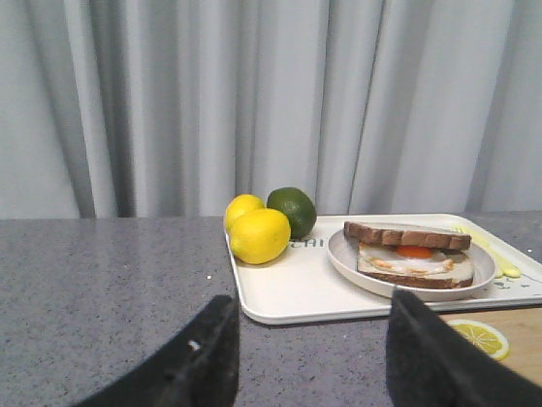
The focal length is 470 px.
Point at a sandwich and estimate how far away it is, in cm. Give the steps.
Position in the image: (403, 254)
Opposite edges: (358, 249), (471, 263)
Size in pixels = √((471 − 358)² + (263 − 249)²) = 114 px
Actual size ≈ 13.4 cm
Distance from the camera = focal length × actual size ÷ size in pixels = 470 × 13.4 ÷ 114 = 55.2 cm
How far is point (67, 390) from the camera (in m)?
0.354
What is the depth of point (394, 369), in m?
0.110
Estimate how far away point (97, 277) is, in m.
0.522
